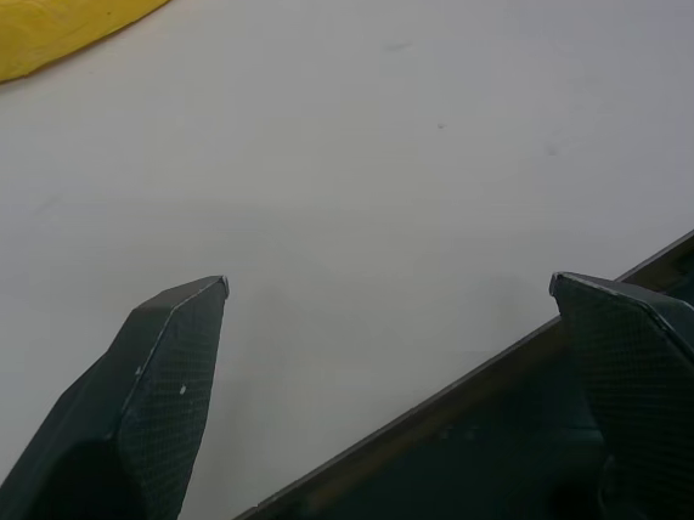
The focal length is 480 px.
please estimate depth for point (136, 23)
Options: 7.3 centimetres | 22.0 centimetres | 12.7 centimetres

22.0 centimetres

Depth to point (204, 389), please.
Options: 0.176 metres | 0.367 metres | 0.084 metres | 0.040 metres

0.084 metres

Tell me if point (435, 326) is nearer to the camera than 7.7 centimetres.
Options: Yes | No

No

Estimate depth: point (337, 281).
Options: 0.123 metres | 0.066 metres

0.123 metres

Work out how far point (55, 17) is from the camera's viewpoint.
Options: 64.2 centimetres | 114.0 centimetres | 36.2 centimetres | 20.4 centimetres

20.4 centimetres

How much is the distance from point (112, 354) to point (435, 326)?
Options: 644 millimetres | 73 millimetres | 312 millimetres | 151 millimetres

73 millimetres

